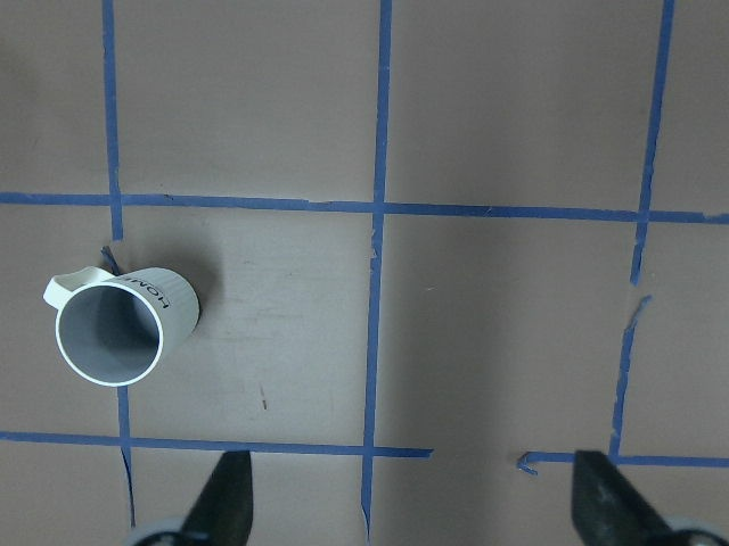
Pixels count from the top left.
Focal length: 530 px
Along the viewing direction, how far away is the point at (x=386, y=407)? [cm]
Around 52.3 centimeters.
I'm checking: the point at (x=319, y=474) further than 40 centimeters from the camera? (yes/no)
Yes.
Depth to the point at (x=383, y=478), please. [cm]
Around 53.6 centimeters.
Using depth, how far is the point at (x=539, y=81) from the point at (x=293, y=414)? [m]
Around 0.386 meters.
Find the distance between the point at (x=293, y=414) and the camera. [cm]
Around 52.6 centimeters.
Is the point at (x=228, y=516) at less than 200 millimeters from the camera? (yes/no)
Yes.
